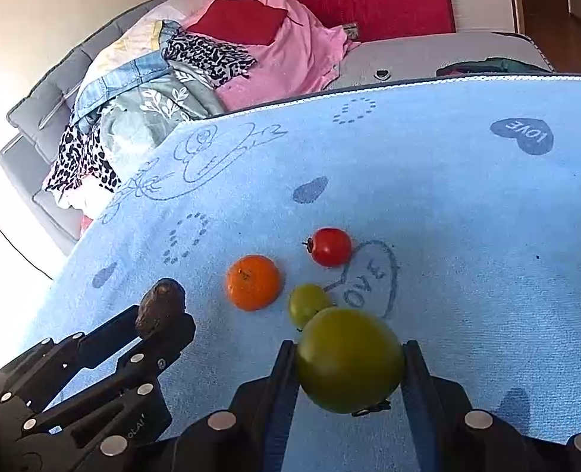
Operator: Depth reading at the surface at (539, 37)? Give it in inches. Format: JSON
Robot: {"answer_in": 102.7}
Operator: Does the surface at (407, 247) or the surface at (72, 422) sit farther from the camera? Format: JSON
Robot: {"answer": "surface at (407, 247)"}
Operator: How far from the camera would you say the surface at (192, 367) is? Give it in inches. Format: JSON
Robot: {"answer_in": 9.5}
